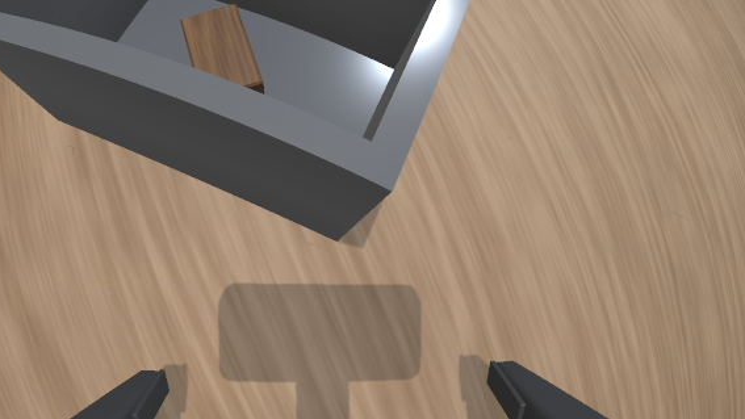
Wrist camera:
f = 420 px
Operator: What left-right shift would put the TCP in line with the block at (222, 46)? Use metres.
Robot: That's 0.036 m to the left.
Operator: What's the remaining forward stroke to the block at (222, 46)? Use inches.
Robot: It's 1.7 in.
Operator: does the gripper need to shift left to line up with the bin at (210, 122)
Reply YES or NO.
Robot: YES
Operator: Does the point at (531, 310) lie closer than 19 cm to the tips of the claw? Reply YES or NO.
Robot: YES
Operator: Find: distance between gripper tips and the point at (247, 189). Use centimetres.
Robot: Approximately 6.3 cm.
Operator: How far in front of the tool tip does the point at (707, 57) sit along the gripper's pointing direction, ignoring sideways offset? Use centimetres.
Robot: That'd be 12.7 cm.
